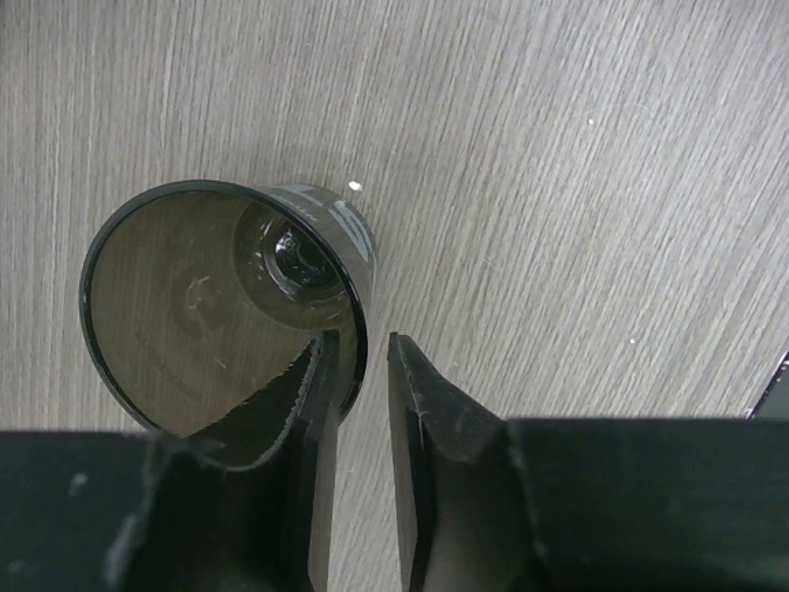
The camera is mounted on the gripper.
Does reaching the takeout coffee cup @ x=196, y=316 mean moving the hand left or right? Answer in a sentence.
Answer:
Compared with the jaws, the takeout coffee cup @ x=196, y=316 is off to the left.
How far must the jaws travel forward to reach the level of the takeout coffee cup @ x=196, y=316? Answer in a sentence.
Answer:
Only counting the approach direction, the takeout coffee cup @ x=196, y=316 is forward of the fingertip plane by 0.034 meters.
